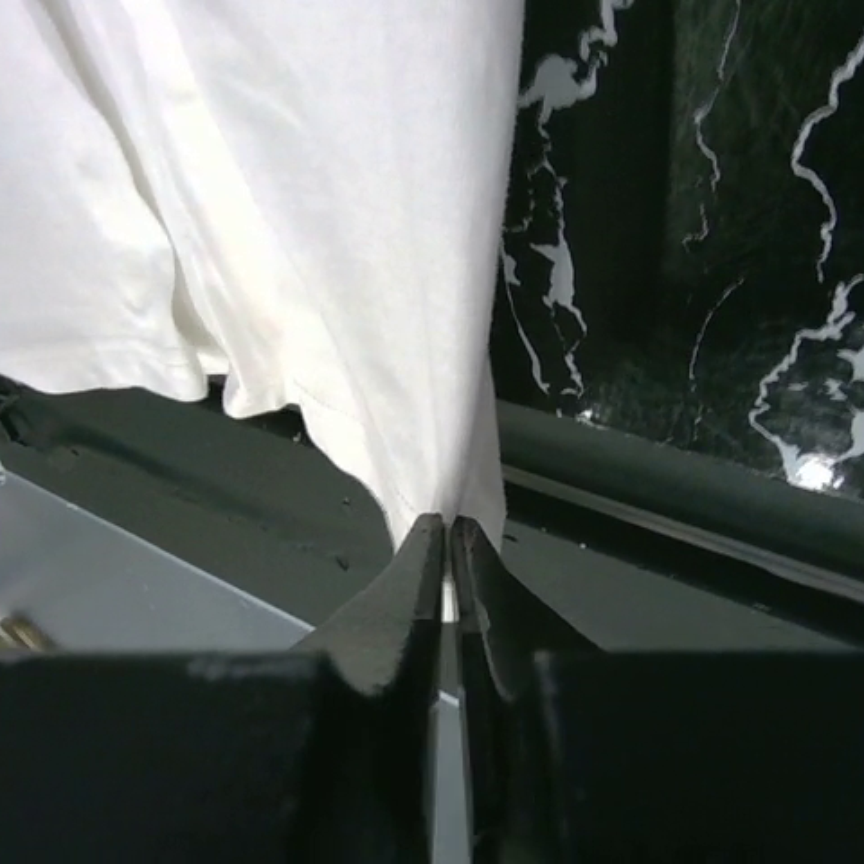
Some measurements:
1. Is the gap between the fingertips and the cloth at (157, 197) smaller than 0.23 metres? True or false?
true
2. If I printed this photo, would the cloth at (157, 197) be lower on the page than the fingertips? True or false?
false
